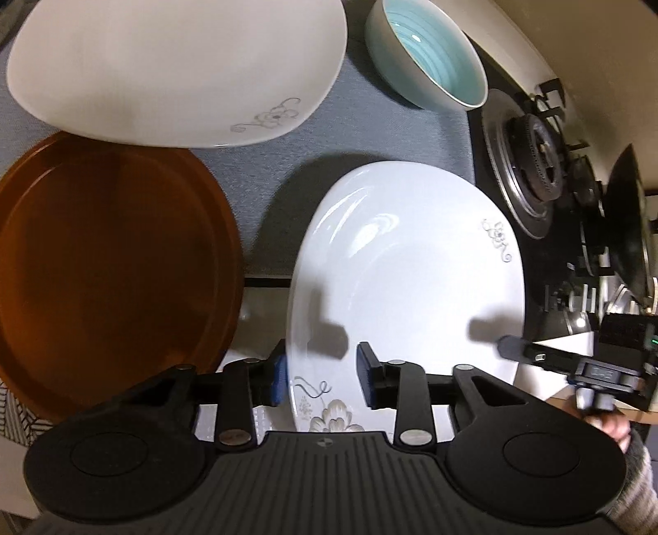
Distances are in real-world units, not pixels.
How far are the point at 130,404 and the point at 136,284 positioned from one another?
7.2 centimetres

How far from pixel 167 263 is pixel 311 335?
3.03 inches

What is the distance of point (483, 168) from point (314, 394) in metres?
0.27

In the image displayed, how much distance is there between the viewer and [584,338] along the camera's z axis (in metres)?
0.51

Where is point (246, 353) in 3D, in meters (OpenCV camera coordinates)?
(-0.041, 0.040, 0.154)

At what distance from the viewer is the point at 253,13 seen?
0.15 metres

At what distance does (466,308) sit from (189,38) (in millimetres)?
258

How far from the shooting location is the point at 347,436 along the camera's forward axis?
61 millimetres

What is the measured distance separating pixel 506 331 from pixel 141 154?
0.874 ft

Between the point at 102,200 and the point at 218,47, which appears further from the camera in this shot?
the point at 218,47

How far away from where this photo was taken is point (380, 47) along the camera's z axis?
177mm

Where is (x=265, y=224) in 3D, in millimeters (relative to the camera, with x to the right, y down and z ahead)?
(-32, -27, 160)

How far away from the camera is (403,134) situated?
215 millimetres

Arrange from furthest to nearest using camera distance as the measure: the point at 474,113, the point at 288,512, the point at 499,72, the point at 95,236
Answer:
the point at 499,72, the point at 474,113, the point at 95,236, the point at 288,512

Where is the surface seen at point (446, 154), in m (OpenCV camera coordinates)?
(0.104, -0.106, 0.240)

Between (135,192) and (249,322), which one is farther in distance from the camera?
(249,322)

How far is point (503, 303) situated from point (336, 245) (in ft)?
0.48

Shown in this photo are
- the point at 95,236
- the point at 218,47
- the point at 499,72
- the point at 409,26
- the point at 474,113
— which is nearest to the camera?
the point at 95,236

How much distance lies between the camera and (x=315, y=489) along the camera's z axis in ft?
0.15

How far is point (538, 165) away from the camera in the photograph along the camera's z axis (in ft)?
0.91

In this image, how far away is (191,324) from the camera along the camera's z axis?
0.14 m

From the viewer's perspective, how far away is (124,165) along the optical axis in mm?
121

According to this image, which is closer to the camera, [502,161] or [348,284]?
[348,284]
